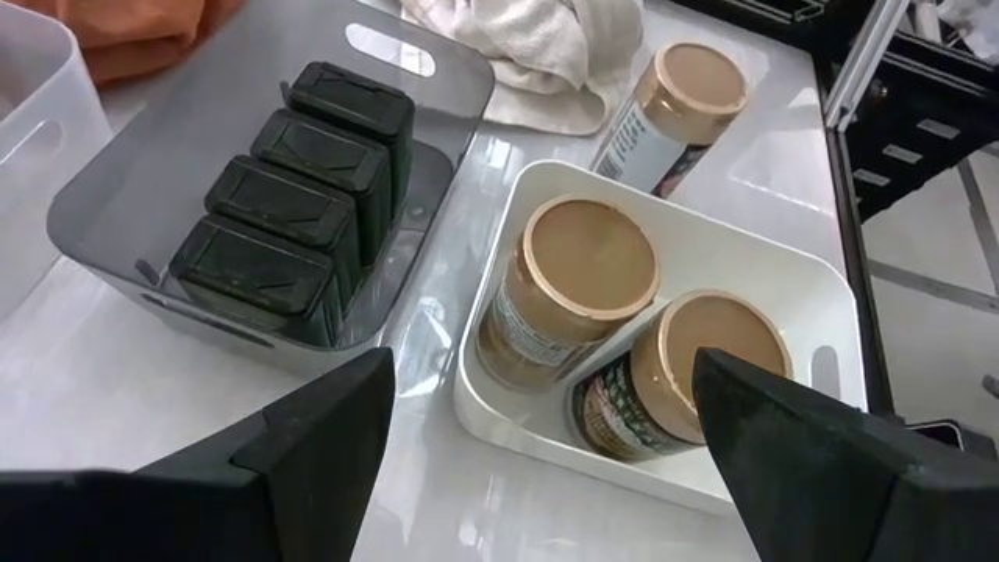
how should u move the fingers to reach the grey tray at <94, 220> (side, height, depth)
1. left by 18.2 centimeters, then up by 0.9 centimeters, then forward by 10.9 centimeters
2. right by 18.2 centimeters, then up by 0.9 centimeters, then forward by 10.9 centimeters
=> 1. left by 18.2 centimeters, then up by 0.9 centimeters, then forward by 10.9 centimeters
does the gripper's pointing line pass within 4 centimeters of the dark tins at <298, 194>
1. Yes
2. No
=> 2. No
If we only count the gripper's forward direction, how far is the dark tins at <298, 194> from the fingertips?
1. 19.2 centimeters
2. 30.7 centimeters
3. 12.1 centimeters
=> 3. 12.1 centimeters
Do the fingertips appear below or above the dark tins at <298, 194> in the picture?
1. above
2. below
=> 2. below
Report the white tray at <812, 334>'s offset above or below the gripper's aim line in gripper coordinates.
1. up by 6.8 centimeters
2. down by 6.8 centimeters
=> 2. down by 6.8 centimeters
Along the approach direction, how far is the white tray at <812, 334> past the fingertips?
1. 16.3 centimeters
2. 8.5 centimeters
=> 1. 16.3 centimeters
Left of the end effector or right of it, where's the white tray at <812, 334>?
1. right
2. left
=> 1. right
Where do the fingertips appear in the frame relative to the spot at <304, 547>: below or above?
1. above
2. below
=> 1. above
